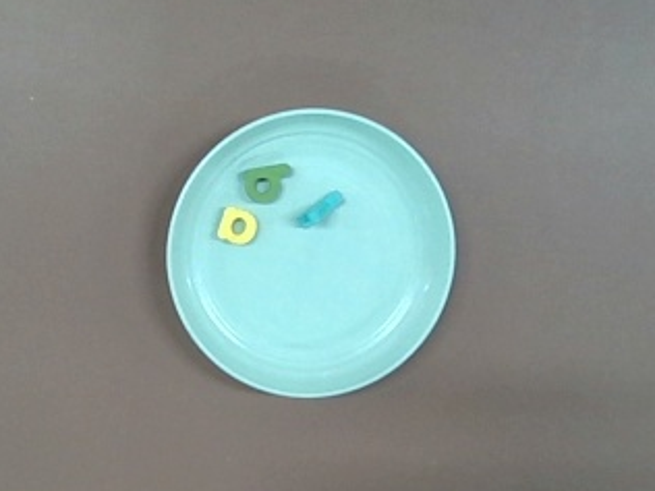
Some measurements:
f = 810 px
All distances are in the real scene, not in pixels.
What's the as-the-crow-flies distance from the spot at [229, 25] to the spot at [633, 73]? 28.3 centimetres
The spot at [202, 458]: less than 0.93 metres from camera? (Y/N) Y
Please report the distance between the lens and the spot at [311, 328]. 58.0 centimetres
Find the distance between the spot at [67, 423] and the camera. 56.6 centimetres
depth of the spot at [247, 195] 56.3 centimetres
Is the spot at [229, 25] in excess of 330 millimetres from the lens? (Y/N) Y
